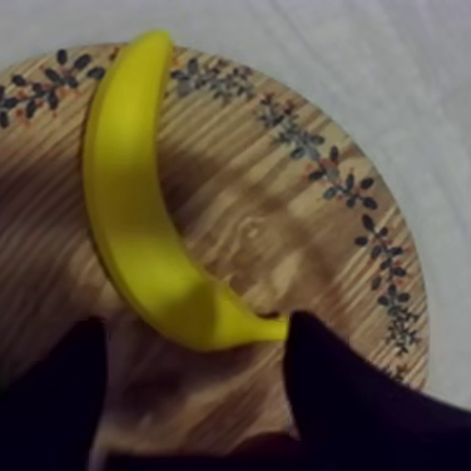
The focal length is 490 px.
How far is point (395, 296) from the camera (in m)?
0.247
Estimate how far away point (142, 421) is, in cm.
23.6
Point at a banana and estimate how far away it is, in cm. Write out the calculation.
Position in the image: (191, 306)
Opposite edges: (105, 76), (219, 349)
Size in the image = √((219 − 105)² + (349 − 76)²) = 296 px
True size ≈ 13.5 cm
Depth = focal length × true size / size in the image = 490 × 13.5 / 296 = 22.3 cm
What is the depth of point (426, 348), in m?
0.249
